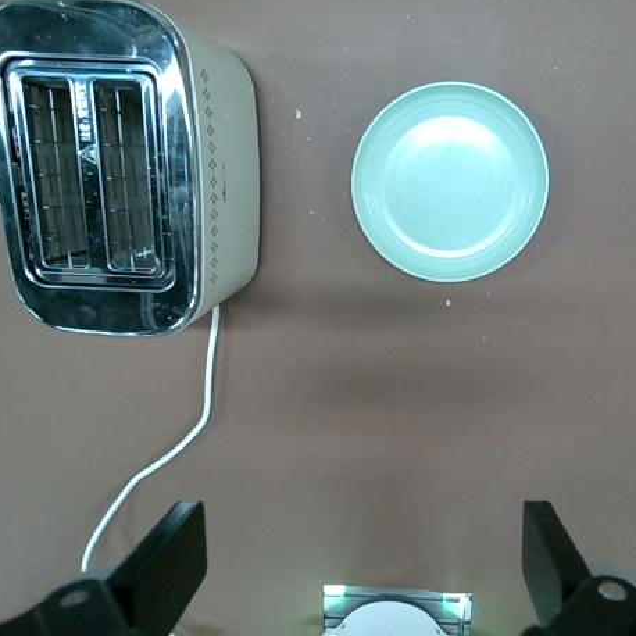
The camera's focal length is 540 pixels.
tool tip to the toaster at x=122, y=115, distance please Answer: about 38.3 centimetres
what move, relative to the hand itself, reaches the blue plate at x=449, y=167 Answer: right 6.0 centimetres, up 17.3 centimetres, forward 40.9 centimetres
